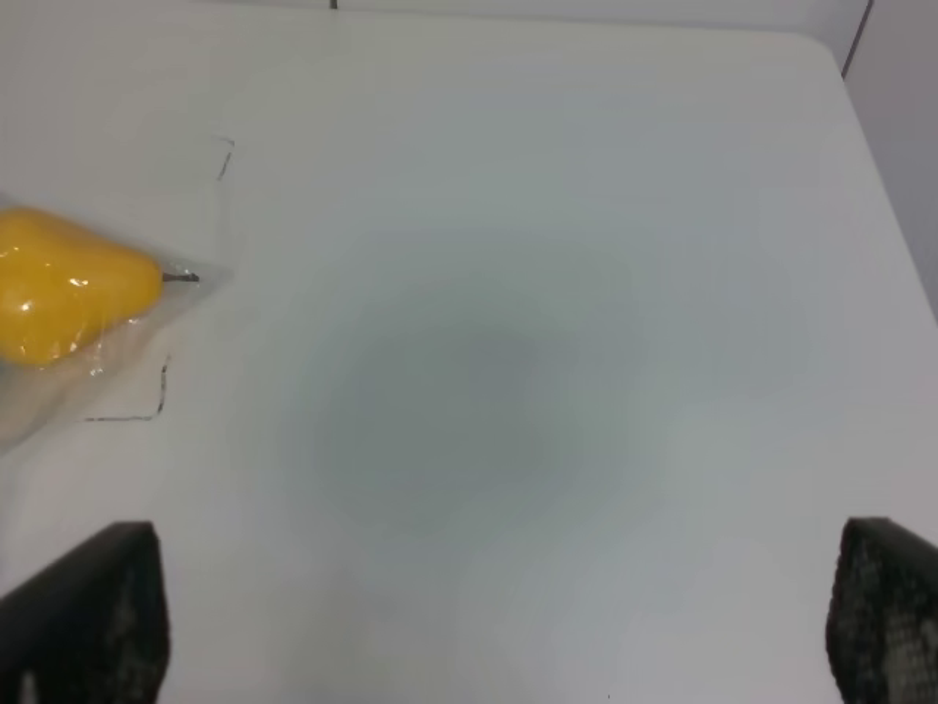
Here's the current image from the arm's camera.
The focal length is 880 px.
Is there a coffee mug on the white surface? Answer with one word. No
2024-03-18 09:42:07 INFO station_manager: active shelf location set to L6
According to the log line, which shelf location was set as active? Shelf location L6
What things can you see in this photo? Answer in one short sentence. I can see a yellow pear-shaped fruit in clear plastic, a white surface with dark line markings, and two dark gripper fingers at the bottom corners.
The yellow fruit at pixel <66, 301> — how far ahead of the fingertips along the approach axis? 28.6 cm
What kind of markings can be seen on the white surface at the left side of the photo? There are thin, dark, broken lines, including one that bends like a corner.
